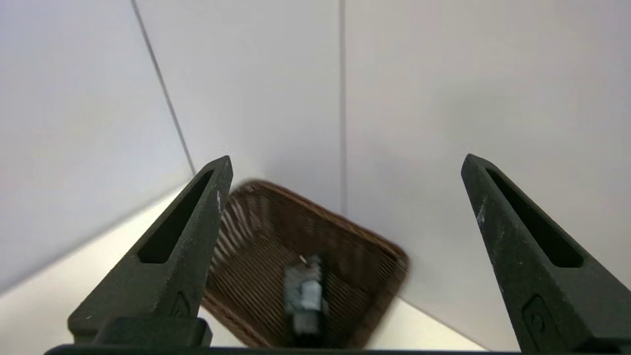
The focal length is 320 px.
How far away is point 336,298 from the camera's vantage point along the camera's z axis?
45.9 cm

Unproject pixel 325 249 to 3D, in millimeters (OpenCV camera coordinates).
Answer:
(11, 107, 494)

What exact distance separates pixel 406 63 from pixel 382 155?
10.7 cm

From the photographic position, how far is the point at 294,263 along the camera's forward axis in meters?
0.511

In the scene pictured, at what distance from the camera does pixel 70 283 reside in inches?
20.19

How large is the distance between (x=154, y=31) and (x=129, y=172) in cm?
26.1

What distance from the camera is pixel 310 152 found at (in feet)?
1.428

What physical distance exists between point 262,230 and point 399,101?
13.70 inches

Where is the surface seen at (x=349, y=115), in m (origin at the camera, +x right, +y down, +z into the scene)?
(0.035, -0.071, 0.357)

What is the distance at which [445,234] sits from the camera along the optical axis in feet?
1.187

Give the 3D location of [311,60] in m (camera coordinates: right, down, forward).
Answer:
(-0.007, -0.130, 0.348)

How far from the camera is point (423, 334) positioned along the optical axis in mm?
430

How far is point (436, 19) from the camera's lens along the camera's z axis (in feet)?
0.814

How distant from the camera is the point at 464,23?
0.238 meters

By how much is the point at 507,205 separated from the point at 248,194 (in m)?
0.461

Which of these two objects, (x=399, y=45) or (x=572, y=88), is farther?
(x=399, y=45)

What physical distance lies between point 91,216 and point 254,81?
412 millimetres

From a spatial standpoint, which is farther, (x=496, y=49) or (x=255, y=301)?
(x=255, y=301)

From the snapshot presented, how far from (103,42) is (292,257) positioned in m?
0.445

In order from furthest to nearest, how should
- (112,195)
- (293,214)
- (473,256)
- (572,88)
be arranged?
(112,195) → (293,214) → (473,256) → (572,88)

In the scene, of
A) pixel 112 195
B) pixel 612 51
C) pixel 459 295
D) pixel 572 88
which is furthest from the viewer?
pixel 112 195

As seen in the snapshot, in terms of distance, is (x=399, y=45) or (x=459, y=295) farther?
(x=459, y=295)

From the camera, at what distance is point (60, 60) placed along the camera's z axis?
0.455 m
